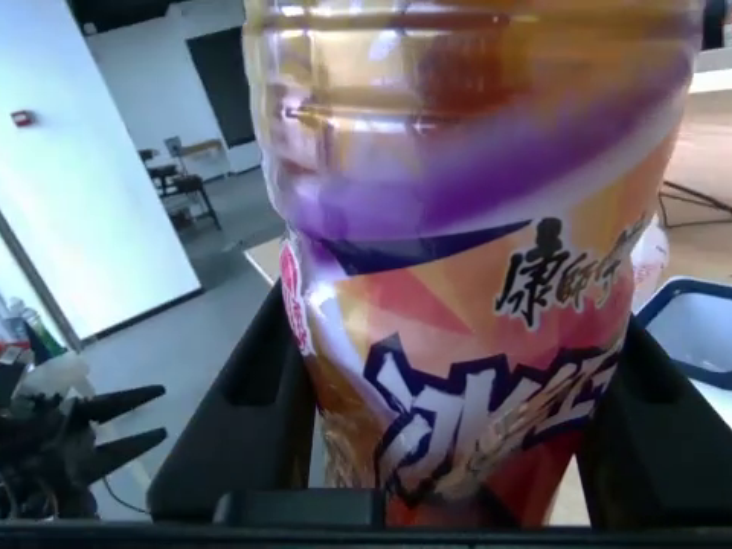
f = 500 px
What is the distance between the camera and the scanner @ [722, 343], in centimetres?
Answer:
29.8
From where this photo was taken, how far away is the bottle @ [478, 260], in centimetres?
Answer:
6.3
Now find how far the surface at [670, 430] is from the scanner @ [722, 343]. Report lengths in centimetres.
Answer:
29.0
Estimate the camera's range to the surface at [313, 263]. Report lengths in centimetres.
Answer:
7.3
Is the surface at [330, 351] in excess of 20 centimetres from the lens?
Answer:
No
